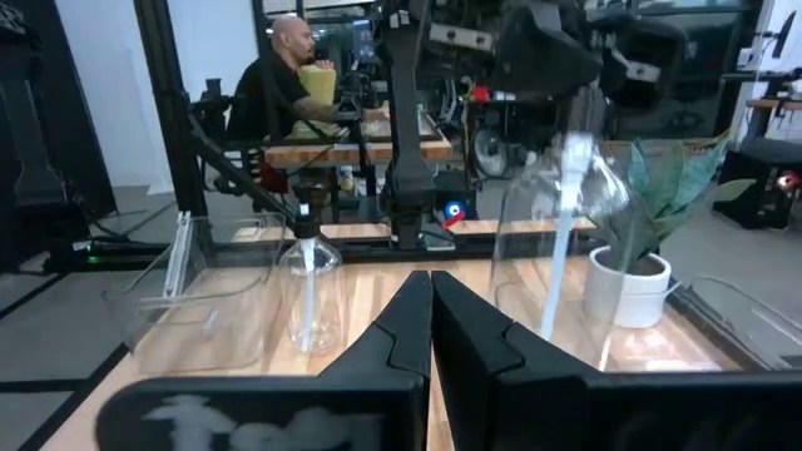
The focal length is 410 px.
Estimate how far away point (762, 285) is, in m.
2.171
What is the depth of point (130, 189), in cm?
394.3
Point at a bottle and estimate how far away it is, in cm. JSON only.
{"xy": [310, 263], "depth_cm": 46.7}
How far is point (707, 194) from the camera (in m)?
0.440
